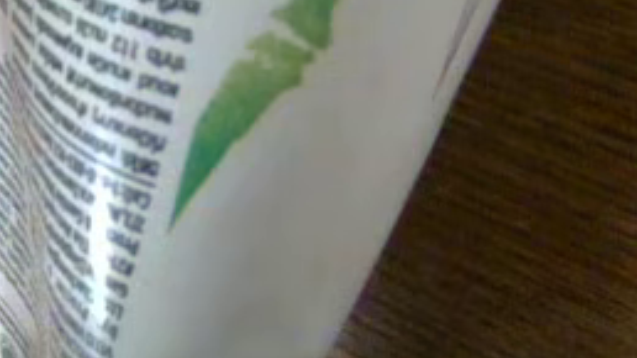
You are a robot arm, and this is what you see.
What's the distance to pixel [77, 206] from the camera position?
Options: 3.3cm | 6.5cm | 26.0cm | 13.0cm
6.5cm

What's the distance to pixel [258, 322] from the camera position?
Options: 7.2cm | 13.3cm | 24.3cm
7.2cm

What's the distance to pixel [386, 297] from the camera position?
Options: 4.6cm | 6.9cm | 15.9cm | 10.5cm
10.5cm

